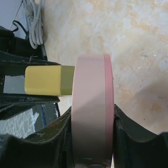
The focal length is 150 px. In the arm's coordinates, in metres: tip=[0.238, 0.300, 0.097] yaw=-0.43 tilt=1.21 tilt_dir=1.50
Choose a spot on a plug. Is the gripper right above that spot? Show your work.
Plug: at (31, 9)
Spot straight below the gripper: (138, 108)
Gap right in the image: about -0.323 m
Gap up in the image: about 0.305 m
Image right, in the arm's axes = (cos(yaw), sin(yaw)) = (cos(-0.43), sin(-0.43)) = (0.909, -0.417)
Image up, in the arm's axes = (-sin(yaw), cos(yaw)) = (0.417, 0.909)
Move = gap right * image right + gap up * image up = -0.323 * (0.909, -0.417) + 0.305 * (0.417, 0.909) = (-0.166, 0.412) m
Target = tip + move = (0.238, 0.300) + (-0.166, 0.412) = (0.072, 0.712) m
Distance to move = sqrt((-0.166)^2 + 0.412^2) = 0.444 m
Lined up (within 0.02 m)? 0.444 >= 0.02, so no
